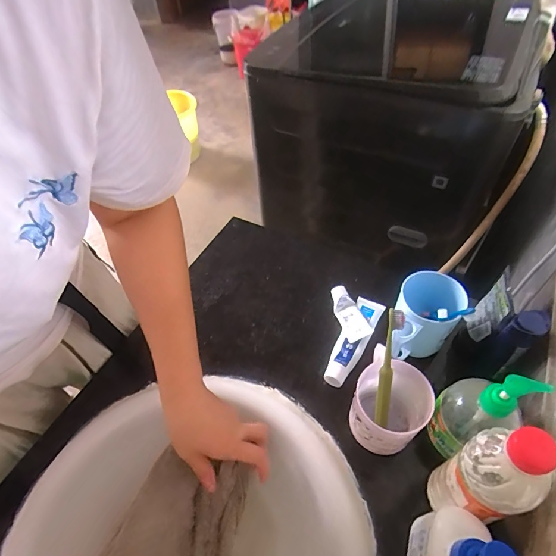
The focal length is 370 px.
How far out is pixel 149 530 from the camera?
0.379 metres

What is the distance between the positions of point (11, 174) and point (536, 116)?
81.7 cm

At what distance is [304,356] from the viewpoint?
54.9 cm

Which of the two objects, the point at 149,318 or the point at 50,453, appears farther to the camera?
the point at 50,453

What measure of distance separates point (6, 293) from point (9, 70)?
0.474ft

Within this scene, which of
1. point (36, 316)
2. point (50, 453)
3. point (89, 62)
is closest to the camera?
point (89, 62)

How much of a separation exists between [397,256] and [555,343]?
55.1 centimetres

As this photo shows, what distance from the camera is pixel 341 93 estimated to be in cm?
68.4

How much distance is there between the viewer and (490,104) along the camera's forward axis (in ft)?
1.949

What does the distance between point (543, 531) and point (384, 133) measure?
2.098 ft

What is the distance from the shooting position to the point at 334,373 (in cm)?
50.4

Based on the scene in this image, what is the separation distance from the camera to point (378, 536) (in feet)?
1.340

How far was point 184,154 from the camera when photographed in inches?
13.87

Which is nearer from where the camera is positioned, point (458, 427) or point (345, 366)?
point (458, 427)

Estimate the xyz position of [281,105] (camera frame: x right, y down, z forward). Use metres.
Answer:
(0.008, -0.360, 0.763)

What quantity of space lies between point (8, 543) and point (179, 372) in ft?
0.943

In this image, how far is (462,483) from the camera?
13.23 inches

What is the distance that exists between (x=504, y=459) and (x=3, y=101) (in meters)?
0.425

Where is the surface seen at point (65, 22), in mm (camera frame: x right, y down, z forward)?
(-115, -138, 198)

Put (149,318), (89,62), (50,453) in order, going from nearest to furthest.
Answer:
(89,62)
(149,318)
(50,453)

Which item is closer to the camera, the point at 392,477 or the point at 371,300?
the point at 392,477

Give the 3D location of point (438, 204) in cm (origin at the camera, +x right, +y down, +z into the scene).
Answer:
(36.4, -16.7, 83.1)

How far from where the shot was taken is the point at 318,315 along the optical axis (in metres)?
0.593
